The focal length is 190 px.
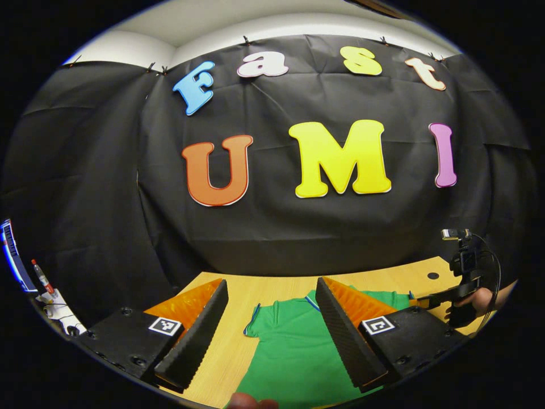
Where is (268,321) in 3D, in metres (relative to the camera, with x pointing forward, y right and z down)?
(0.391, -0.013, 0.355)

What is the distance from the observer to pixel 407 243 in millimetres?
545

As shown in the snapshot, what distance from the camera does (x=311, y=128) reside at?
56.3 cm

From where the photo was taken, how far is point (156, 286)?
0.66 meters

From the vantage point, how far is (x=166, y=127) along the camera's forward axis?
67.1 cm

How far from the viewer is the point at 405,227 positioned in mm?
536

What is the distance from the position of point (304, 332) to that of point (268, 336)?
0.286 feet

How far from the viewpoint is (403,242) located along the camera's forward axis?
1.796 ft

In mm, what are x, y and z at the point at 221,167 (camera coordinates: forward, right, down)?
(654, -192, -157)

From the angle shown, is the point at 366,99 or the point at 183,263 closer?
the point at 366,99

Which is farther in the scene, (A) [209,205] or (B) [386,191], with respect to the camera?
(A) [209,205]

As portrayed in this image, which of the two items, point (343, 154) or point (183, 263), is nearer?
point (343, 154)

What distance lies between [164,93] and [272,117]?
66.0cm

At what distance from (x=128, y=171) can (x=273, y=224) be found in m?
0.70

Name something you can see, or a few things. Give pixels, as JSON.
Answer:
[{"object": "red marker", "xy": [41, 277]}, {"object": "shirt", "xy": [294, 346]}]

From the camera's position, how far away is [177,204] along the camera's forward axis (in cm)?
68.3

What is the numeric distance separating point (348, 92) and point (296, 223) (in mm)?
602

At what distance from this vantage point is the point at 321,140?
1.837 ft
